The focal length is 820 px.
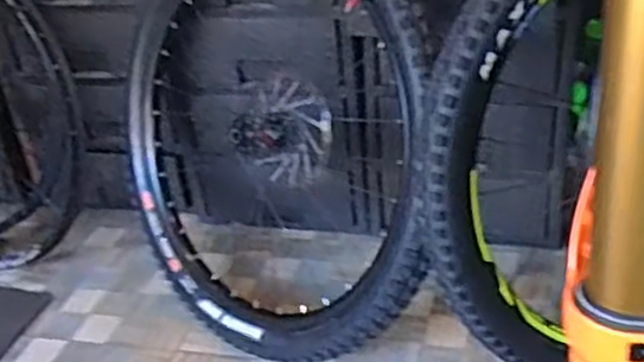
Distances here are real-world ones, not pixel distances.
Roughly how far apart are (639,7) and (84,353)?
1.290m

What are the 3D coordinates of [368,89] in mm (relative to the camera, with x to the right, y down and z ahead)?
(82, -160, 1428)

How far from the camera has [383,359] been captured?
1.300 m

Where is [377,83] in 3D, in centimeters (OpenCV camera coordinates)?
(9.8, -16.9, 141.9)

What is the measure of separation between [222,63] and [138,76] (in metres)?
0.145

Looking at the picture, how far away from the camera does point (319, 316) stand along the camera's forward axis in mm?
1237

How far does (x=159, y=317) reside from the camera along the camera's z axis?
1443 mm

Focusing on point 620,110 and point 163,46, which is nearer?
point 620,110

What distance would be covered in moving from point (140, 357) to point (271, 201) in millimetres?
337

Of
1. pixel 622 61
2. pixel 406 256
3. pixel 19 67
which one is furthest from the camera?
pixel 19 67

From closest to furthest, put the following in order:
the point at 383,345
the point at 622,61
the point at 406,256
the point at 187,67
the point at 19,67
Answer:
the point at 622,61 → the point at 406,256 → the point at 383,345 → the point at 187,67 → the point at 19,67

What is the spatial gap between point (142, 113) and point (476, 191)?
0.684 metres

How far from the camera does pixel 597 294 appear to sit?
313 mm

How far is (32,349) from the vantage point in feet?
4.638

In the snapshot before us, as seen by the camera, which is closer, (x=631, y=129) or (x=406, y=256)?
(x=631, y=129)

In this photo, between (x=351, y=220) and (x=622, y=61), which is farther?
(x=351, y=220)

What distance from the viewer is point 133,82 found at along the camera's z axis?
1.428m

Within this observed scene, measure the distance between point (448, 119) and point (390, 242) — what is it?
0.740 ft

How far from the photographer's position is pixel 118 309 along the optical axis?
148.2 cm

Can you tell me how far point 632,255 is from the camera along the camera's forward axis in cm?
30.1

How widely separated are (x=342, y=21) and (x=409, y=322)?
516 mm

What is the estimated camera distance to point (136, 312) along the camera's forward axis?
146.9cm

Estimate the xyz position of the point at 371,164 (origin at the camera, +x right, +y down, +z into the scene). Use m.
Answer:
(0.093, -0.031, 1.501)
